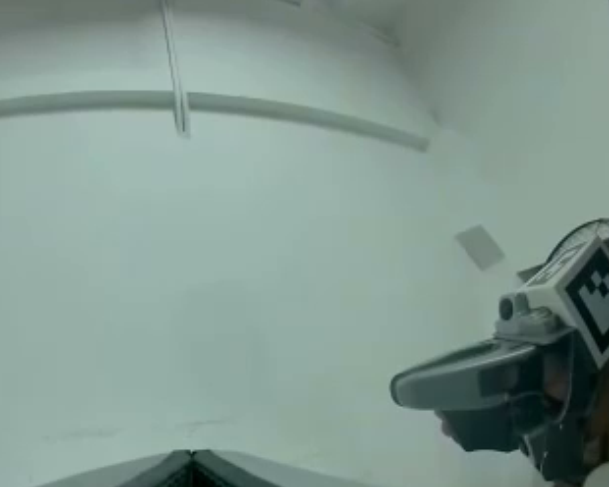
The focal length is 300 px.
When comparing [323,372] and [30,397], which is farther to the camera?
[323,372]

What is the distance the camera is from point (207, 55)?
1.179 meters

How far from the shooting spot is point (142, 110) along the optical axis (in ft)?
3.181

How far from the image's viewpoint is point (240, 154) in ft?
3.542

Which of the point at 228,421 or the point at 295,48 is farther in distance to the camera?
the point at 295,48

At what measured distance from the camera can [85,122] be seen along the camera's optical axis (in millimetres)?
843

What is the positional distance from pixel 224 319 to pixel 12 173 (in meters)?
0.838

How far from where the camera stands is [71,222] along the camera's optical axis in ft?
2.260

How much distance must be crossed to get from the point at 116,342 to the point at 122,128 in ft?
2.452

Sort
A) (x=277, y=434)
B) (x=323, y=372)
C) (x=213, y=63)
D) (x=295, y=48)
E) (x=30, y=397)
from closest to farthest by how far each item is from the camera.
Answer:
(x=30, y=397) < (x=277, y=434) < (x=323, y=372) < (x=213, y=63) < (x=295, y=48)

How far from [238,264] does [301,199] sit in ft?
1.197

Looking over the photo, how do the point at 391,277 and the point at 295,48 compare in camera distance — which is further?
the point at 295,48

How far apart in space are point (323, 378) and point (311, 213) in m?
0.564

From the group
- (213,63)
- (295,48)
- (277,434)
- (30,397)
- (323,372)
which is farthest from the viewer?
(295,48)

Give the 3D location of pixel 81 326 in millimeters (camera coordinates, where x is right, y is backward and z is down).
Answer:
(-562, -594, 203)

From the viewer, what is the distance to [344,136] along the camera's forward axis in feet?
4.610

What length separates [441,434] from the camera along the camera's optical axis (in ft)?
3.446

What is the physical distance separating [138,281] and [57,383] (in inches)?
14.19

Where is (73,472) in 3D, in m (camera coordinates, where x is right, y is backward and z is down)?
(-0.525, -0.433, 0.563)

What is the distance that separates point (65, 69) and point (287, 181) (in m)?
0.958

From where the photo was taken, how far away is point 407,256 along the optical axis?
1.282 meters

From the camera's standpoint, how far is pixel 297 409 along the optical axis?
0.804 metres

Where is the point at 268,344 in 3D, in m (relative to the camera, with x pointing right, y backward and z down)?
(-0.094, -0.837, 0.291)
